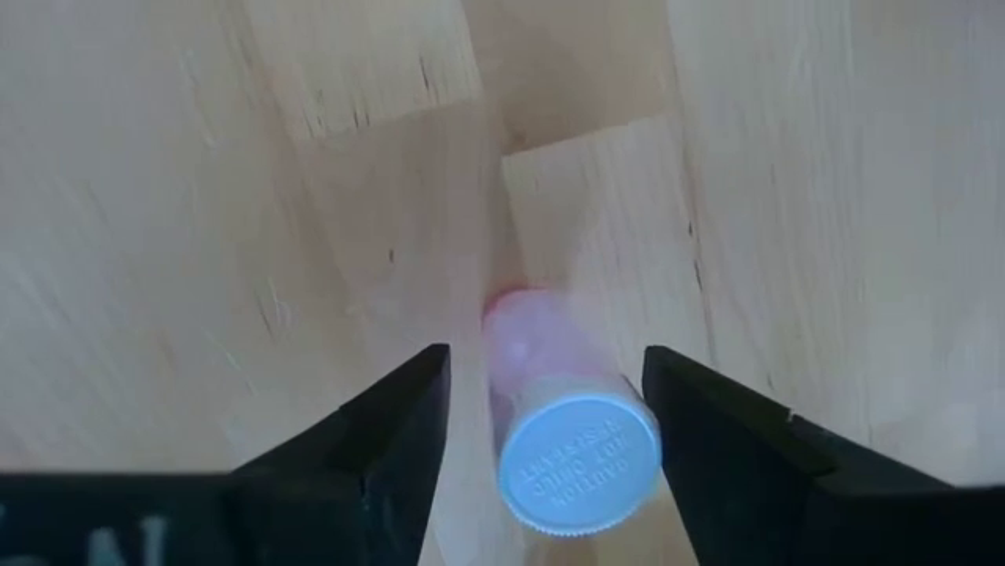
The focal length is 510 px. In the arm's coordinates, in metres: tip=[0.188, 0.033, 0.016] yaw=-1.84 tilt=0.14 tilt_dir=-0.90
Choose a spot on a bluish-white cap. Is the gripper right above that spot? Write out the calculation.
Bluish-white cap: pixel (581, 458)
Going straight down, the gripper lands at: (550, 363)
Error right in the picture: about 0.000 m
Error up in the picture: about -0.002 m
Picture right, in the arm's axes = (cos(yaw), sin(yaw)) = (cos(-1.84), sin(-1.84)) = (-0.266, -0.964)
Picture up, in the arm's axes = (-sin(yaw), cos(yaw)) = (0.964, -0.266)
Move = error right * picture right + error up * picture up = 0.000 * (-0.266, -0.964) + (-0.002) * (0.964, -0.266) = (-0.002, 0.001) m
Goal = tip + move = (0.188, 0.033) + (-0.002, 0.001) = (0.186, 0.034) m
Length of the move = sqrt((-0.002)^2 + 0.001^2) = 0.002 m
Lined up (within 0.02 m)? 0.002 < 0.02, so yes
